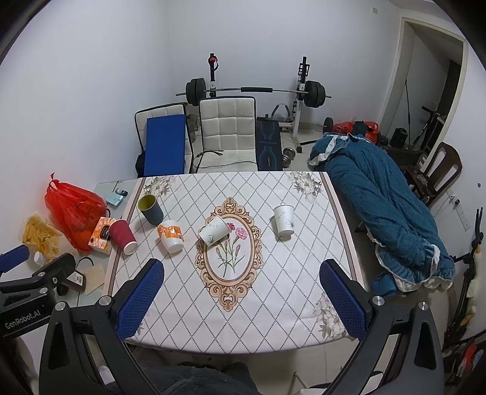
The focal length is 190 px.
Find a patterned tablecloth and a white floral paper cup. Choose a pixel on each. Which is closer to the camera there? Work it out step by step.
Patterned tablecloth: at (273, 292), depth: about 51.3 cm
White floral paper cup: at (214, 234), depth: about 57.7 cm
Compare the depths: 51.3 < 57.7
Closer: patterned tablecloth
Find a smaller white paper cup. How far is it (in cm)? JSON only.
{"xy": [283, 219], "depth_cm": 60.2}
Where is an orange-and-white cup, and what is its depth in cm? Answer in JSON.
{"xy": [171, 235], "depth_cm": 55.7}
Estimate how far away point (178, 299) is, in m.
0.497
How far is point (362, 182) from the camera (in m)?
1.286
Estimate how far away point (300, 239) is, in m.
0.618
